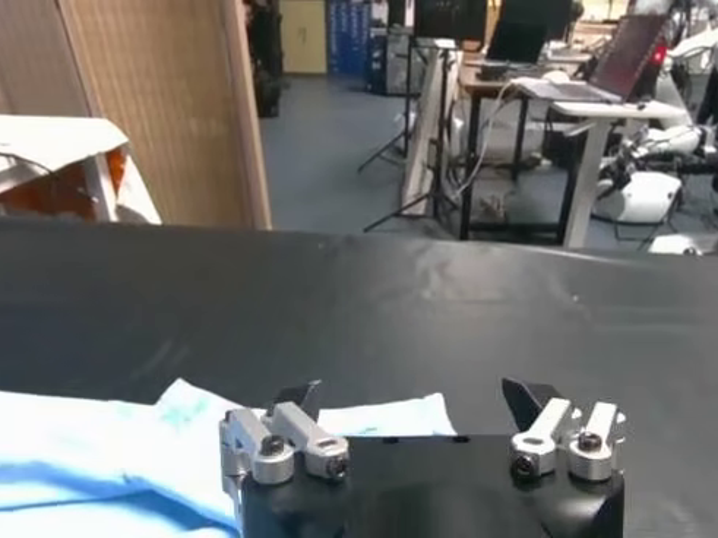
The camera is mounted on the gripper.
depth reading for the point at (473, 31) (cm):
186
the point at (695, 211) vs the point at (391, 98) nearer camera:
point at (695, 211)
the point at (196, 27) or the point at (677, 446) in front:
point at (677, 446)
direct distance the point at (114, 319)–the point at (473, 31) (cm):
184
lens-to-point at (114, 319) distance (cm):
45
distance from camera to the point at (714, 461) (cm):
30
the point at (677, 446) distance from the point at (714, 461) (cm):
2
